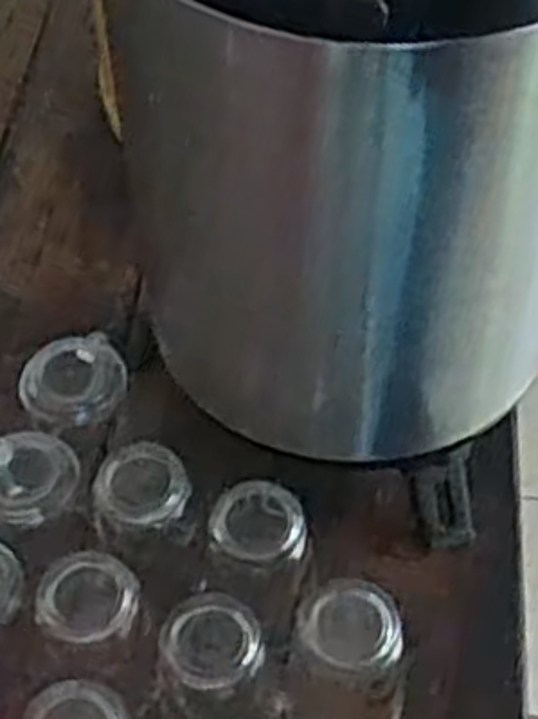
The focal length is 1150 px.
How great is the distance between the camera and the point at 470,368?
0.60 metres

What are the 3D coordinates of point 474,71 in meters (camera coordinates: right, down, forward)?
(0.076, -0.107, 0.427)

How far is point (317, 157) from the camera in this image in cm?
46.7

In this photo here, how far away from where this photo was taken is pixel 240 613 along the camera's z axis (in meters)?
0.59

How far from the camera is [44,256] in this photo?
2.753 feet

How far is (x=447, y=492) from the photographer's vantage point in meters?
0.69

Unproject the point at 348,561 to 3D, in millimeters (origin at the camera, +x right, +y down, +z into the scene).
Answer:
(49, 124, 704)

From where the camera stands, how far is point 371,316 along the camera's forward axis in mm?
547

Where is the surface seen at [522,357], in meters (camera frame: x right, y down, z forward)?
(0.137, -0.001, 0.618)

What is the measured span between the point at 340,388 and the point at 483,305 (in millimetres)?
83

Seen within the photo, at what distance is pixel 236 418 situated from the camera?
0.63 m

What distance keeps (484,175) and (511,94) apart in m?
0.05

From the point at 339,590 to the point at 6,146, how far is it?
0.51 meters

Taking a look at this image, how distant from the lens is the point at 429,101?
0.44m

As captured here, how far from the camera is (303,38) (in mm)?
413
